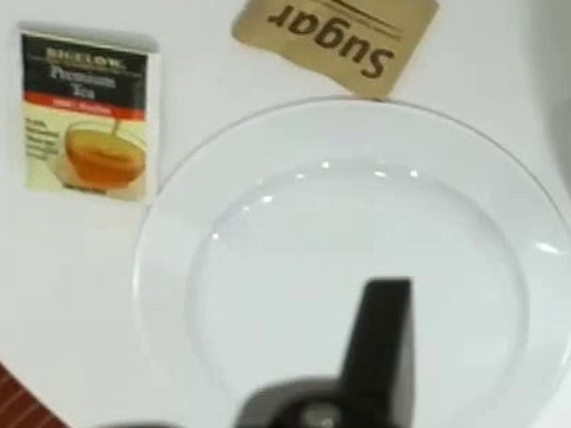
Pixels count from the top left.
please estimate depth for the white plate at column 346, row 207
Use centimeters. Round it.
41cm
